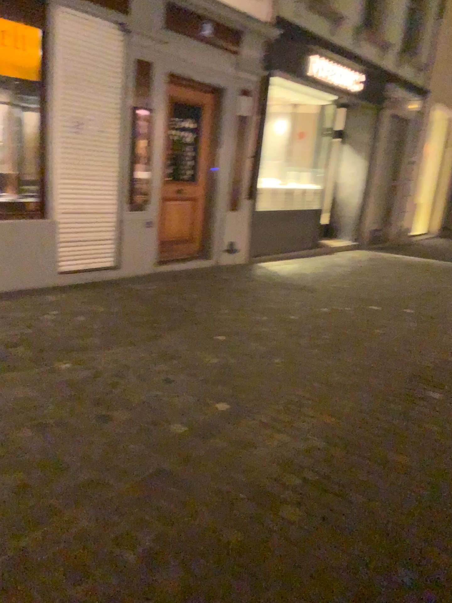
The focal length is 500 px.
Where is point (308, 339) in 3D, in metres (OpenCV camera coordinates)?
(0.75, 0.40, 4.48)

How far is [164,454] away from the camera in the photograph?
8.22ft

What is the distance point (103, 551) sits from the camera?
6.01 feet

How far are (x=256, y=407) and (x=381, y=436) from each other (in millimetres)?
749

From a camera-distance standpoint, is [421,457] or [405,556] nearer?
[405,556]

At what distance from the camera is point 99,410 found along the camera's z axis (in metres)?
2.86

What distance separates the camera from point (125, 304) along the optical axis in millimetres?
4797

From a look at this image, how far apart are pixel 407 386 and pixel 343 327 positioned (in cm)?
135

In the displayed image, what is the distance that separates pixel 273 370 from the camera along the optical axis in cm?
373

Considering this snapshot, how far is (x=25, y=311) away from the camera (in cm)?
425

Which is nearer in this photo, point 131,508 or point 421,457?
point 131,508

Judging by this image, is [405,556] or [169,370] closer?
[405,556]

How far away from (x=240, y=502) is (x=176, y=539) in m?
0.37

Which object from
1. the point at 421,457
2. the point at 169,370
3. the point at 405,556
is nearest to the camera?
the point at 405,556

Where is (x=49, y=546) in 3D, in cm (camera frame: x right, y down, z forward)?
(-65, 92, 184)

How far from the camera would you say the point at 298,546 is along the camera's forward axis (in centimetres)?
194

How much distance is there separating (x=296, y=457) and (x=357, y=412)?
747 mm

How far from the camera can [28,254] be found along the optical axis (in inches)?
188

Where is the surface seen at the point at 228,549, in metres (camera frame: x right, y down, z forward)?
(0.01, 0.96, 1.89)

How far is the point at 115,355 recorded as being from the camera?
3623mm

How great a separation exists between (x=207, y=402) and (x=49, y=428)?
37.5 inches

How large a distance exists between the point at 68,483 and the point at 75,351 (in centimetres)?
150

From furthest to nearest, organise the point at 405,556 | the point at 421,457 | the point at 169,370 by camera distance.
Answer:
1. the point at 169,370
2. the point at 421,457
3. the point at 405,556
